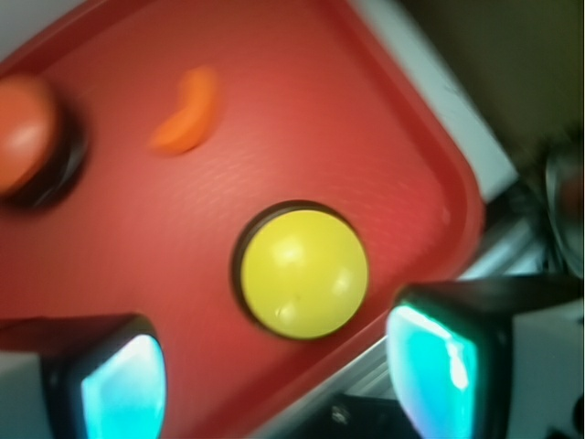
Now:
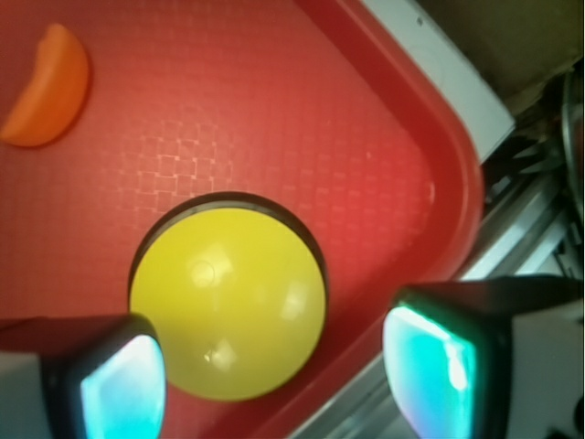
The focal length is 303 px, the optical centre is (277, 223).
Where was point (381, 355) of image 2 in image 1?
hidden
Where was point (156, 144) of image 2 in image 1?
[257, 162]
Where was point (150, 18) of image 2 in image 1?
[258, 74]
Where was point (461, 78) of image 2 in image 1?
[476, 134]
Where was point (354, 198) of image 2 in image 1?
[389, 213]
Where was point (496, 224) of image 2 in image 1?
[491, 243]
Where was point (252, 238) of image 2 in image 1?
[324, 230]
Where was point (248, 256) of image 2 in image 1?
[321, 241]
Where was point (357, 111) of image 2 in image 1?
[397, 153]
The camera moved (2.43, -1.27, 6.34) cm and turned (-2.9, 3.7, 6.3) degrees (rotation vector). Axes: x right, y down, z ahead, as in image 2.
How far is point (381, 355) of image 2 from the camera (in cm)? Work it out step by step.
In image 1: hidden, so can't triangulate
Estimated depth ≈ 13.3 cm
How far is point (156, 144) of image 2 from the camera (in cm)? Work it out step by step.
In image 1: (257, 162)
Lens distortion: small
Corrected for the turn = (257, 162) rotated by (2.9, -3.7, -6.3) degrees = (229, 149)
Parallax in x = 229 - 156 = 73 px
Pixels from centre = 229 - 277 = -48 px
Depth = (focal length * move right - pixels from centre * move ahead) / parallax = (303 * 2.43 - (-48) * 6.34) / 73 = (736.29 - (-304.32)) / 73 = 1040.61 / 73 = 14.3 cm
